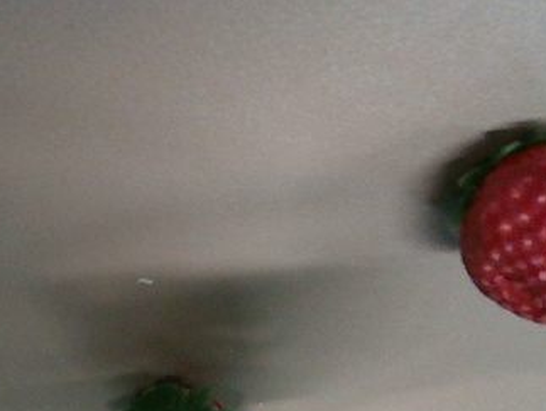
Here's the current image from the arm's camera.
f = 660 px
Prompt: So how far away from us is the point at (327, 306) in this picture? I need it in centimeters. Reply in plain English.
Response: Looks like 14.2 cm.

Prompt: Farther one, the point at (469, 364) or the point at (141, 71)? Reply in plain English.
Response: The point at (469, 364) lies farther out.

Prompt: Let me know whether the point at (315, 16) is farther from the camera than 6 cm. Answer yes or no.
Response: yes

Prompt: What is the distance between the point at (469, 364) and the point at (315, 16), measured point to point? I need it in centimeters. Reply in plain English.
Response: ~10.2 cm

